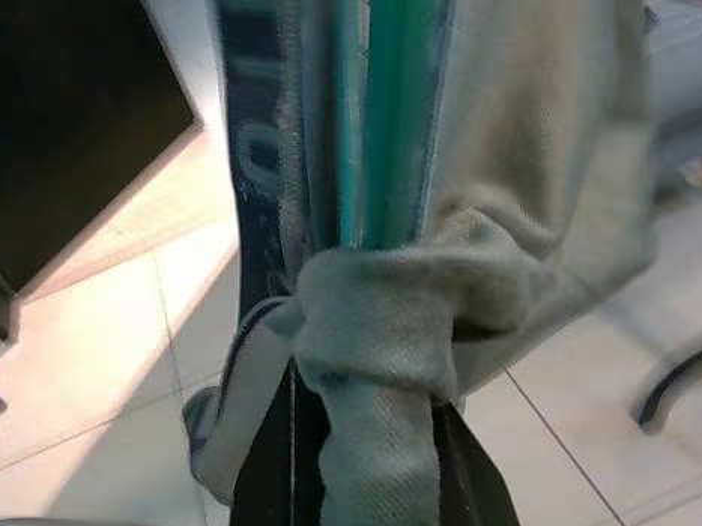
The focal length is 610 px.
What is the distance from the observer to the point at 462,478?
0.232 ft

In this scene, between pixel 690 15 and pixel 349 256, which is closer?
pixel 349 256

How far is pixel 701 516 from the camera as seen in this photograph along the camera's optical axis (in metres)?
0.846

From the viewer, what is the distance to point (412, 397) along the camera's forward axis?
6.9 cm

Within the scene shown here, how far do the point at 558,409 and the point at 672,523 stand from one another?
0.207 metres

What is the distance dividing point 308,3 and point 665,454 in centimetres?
98.0

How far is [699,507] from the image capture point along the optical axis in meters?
0.854

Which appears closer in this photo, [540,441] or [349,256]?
[349,256]

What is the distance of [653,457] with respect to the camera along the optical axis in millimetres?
903

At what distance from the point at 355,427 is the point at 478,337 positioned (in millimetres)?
25

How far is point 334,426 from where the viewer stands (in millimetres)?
68

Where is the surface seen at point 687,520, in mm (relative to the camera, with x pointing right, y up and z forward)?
(448, -345, 846)

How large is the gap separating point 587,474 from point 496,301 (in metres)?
0.936

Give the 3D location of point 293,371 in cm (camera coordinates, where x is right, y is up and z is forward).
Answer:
(-0.8, -1.5, 8.1)

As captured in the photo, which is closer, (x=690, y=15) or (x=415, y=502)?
(x=415, y=502)

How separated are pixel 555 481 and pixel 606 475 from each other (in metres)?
0.070

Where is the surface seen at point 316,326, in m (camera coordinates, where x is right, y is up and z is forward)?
(-0.004, -0.008, 0.071)

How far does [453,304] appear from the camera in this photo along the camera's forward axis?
7.5cm

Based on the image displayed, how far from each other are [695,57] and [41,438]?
1308 mm

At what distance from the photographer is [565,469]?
0.915 m

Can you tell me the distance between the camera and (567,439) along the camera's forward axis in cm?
94.3
